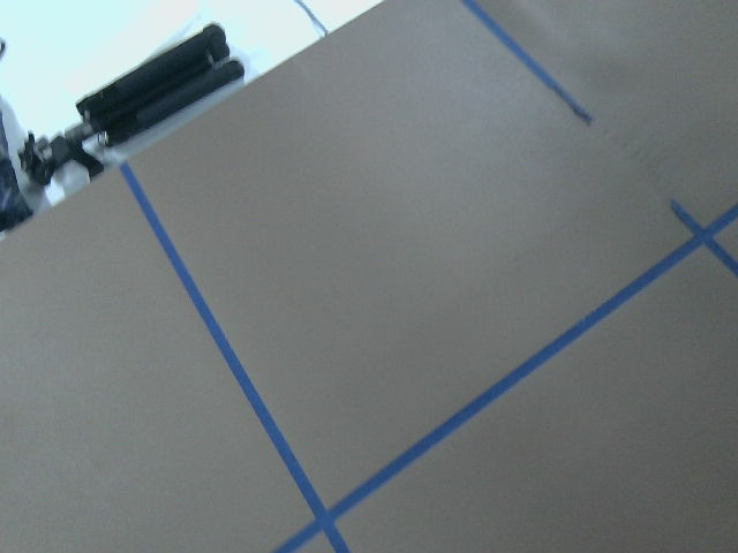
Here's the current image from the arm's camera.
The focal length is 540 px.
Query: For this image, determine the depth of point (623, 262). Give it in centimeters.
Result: 48.1 cm
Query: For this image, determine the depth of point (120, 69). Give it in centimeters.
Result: 64.7 cm
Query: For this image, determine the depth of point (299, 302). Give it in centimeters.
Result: 50.1 cm
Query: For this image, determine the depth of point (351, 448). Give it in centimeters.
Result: 44.7 cm
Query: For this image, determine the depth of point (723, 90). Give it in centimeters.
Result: 53.8 cm
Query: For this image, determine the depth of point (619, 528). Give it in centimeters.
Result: 40.3 cm
